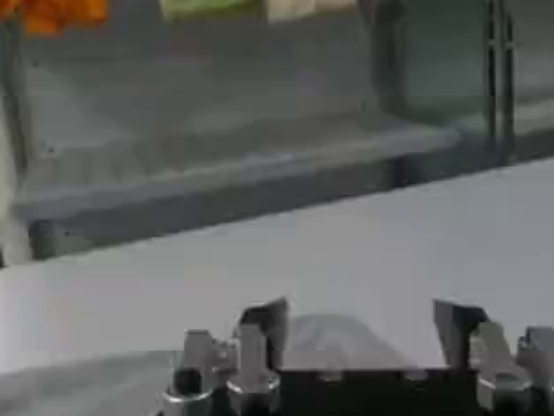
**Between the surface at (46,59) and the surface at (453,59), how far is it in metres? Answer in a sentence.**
As the crow flies, the surface at (453,59) to the surface at (46,59) is 0.90 m.

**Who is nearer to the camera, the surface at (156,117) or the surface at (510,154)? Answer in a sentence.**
The surface at (156,117) and the surface at (510,154) differ in depth, and the closer of them is the surface at (510,154).

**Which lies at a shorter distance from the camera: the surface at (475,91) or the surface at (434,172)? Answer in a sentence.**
Looking at the surface at (475,91) and the surface at (434,172), the camera sits closer to the surface at (475,91).

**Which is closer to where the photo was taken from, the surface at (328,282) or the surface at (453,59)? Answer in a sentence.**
Comparing the surface at (328,282) and the surface at (453,59), the smaller distance from the camera belongs to the surface at (328,282).

